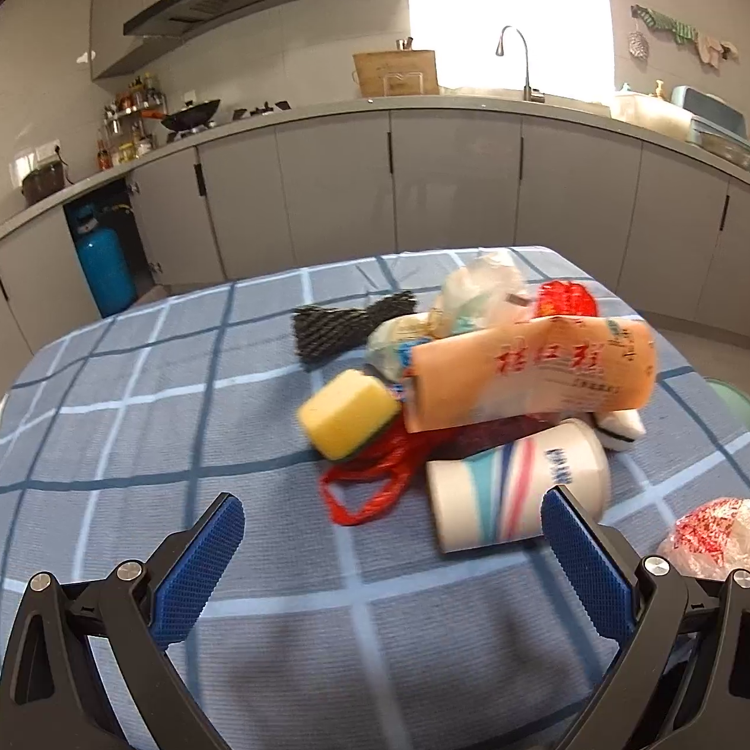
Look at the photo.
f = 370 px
If the blue gas cylinder at (103, 267) were perfectly sharp in this shot, would any blur on the orange wrapper at (536, 374) come from it being behind the focus or in front of the focus? Format: JSON
Answer:
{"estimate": "in front of the focus"}
Rotate the picture so its right edge becomes the top. Is the orange wrapper at (536, 374) now above or below the yellow sponge at (343, 412)? Format: JSON
Answer:
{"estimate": "above"}
If the robot finishes with the orange wrapper at (536, 374) and moves on to the yellow sponge at (343, 412), is its sideways motion in the image to the left or right? Format: JSON
Answer:
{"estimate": "left"}
Which has fewer pixel columns between it and the image's left edge: the paper cup at (512, 481) or the blue gas cylinder at (103, 267)? Format: JSON
Answer:
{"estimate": "the blue gas cylinder"}
To keep the paper cup at (512, 481) in the shot while discarding one half, right or left, which half goes? Format: JSON
Answer:
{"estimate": "left"}
Would the blue gas cylinder at (103, 267) be cut away before the middle if you cropped the photo bit by bit from its left side? Format: JSON
Answer:
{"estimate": "yes"}
